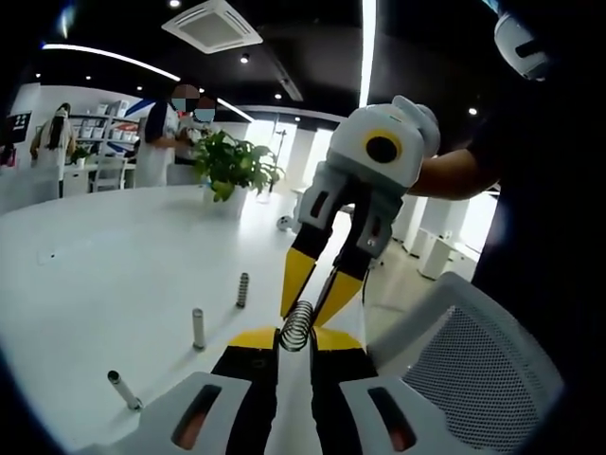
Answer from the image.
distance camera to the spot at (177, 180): 1160 mm
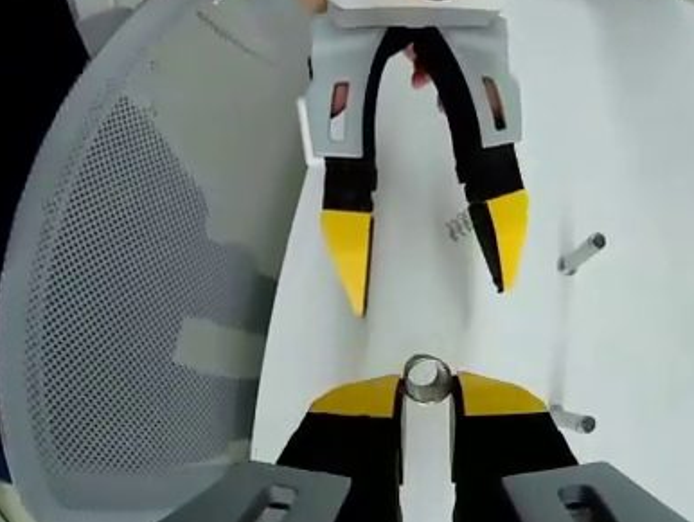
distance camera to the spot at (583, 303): 241 mm
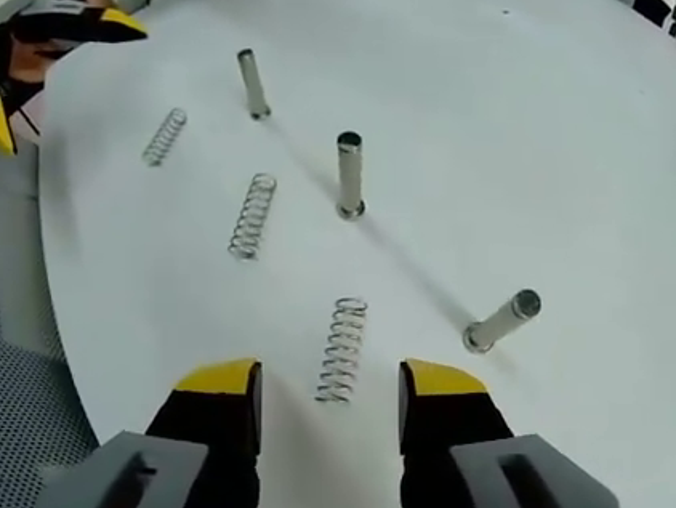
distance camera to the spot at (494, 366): 150 mm
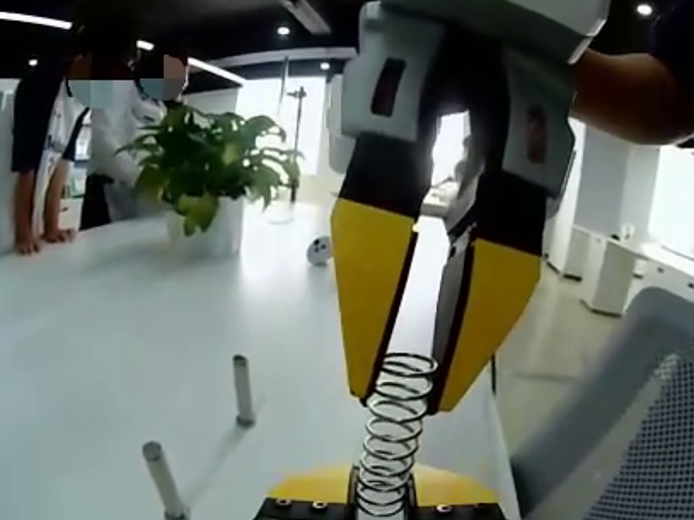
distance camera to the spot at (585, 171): 4011 mm
